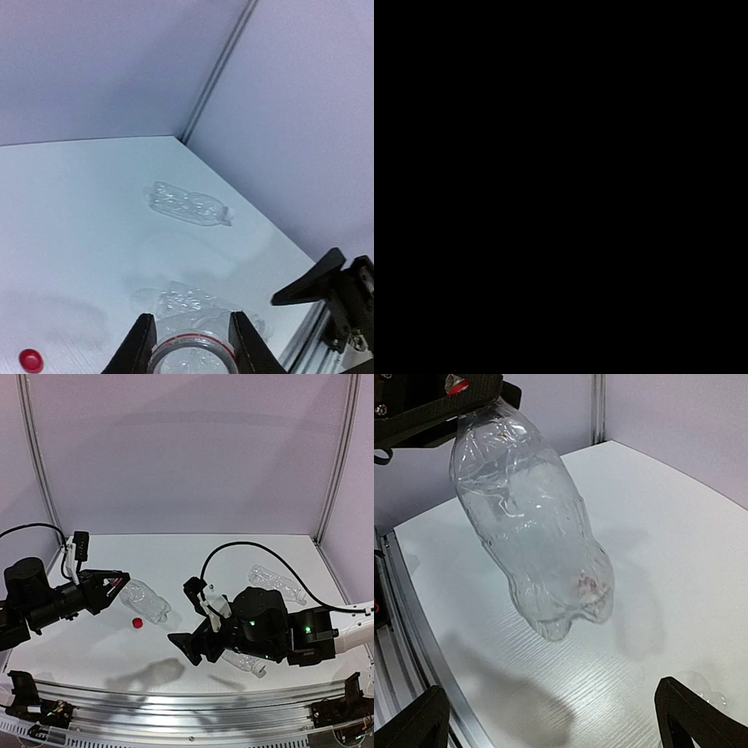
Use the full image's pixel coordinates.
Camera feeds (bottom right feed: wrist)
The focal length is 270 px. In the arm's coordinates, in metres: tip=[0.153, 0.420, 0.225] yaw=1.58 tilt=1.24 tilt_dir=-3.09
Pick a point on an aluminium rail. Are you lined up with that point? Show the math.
Aluminium rail: at (381, 647)
Spot straight below the gripper: (565, 745)
Gap right in the image ~ -0.277 m
Gap up in the image ~ 0.126 m
Image right, in the arm's axes = (cos(yaw), sin(yaw)) = (cos(1.58), sin(1.58)) = (-0.009, 1.000)
Image up, in the arm's axes = (-sin(yaw), cos(yaw)) = (-1.000, -0.009)
Move = gap right * image right + gap up * image up = -0.277 * (-0.009, 1.000) + 0.126 * (-1.000, -0.009) = (-0.124, -0.278) m
New position = tip + move = (0.153, 0.420) + (-0.124, -0.278) = (0.029, 0.142) m
Distance to move = sqrt((-0.124)**2 + (-0.278)**2) = 0.304 m
Lined up (within 0.02 m)? 0.304 >= 0.02, so no
